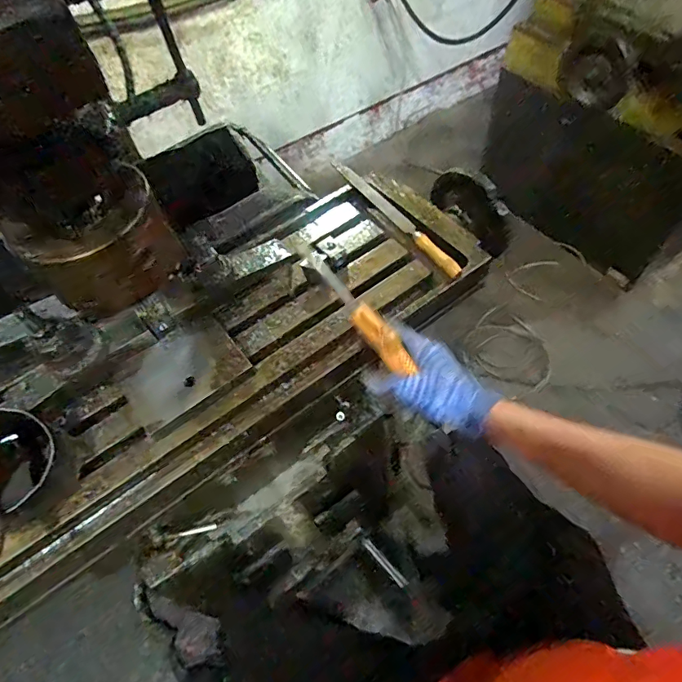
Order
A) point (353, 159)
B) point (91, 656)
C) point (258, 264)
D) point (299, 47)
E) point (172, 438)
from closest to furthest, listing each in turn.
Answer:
point (172, 438) → point (258, 264) → point (91, 656) → point (299, 47) → point (353, 159)

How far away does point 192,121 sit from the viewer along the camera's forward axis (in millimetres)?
1576

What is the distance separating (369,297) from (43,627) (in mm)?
1215

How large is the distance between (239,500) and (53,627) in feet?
3.04

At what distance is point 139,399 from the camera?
20.07 inches

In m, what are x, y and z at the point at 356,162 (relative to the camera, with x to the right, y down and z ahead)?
(0.074, -0.829, 2.155)

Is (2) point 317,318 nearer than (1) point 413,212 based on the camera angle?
Yes

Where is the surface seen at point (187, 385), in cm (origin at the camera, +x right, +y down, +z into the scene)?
(-16.9, 4.9, 51.0)

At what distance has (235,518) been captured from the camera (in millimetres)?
614

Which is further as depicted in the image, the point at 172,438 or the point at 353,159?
the point at 353,159

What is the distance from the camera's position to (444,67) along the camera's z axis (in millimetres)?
2016

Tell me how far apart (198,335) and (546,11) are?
1.56m

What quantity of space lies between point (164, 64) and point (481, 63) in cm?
147.1

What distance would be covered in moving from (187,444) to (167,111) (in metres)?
1.42

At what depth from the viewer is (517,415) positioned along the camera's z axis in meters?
0.43

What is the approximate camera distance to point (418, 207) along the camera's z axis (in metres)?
0.66

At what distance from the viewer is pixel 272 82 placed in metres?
1.68

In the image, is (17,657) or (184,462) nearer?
(184,462)

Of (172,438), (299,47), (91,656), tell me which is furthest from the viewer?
(299,47)

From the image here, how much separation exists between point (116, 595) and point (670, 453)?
1317mm

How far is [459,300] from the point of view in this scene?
23.36 inches

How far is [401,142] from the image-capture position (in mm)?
2185

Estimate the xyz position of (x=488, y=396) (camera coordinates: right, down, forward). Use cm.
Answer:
(14.3, 5.4, 44.9)
